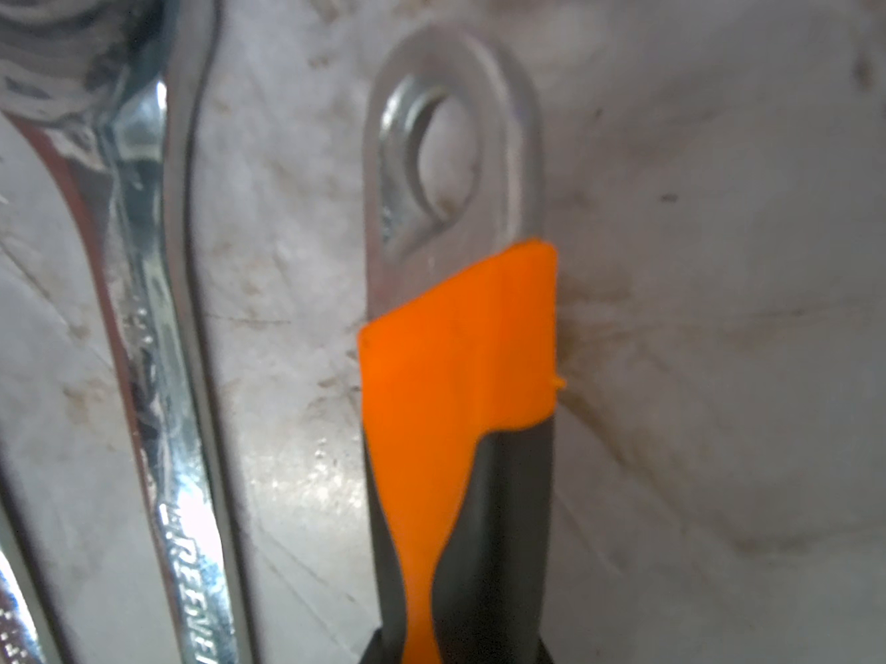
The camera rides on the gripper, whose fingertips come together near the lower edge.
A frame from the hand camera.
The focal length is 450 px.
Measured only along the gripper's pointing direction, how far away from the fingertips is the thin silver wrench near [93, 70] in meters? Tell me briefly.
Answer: 0.020 metres from the fingertips.
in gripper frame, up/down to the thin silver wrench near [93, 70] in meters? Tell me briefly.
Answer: Around 0.099 metres up, I think.
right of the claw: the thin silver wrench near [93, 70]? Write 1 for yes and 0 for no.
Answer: 0
